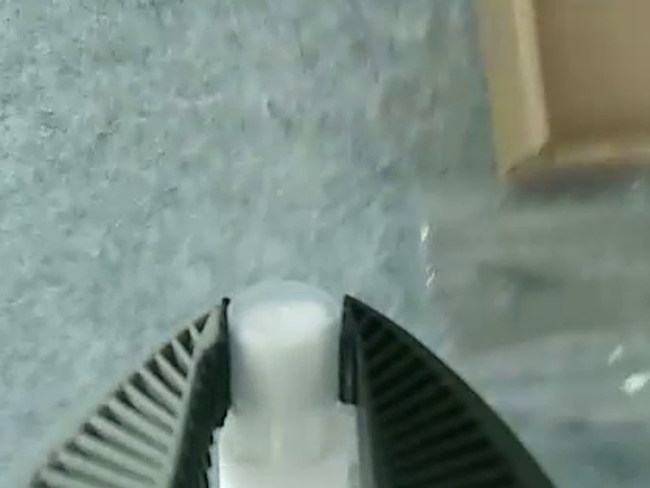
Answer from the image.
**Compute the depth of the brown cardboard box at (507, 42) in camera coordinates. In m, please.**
0.204 metres.

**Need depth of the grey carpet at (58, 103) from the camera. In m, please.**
0.242 metres.

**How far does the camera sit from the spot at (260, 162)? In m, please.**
0.235 metres.

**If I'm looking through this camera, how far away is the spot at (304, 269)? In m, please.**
0.234 metres.

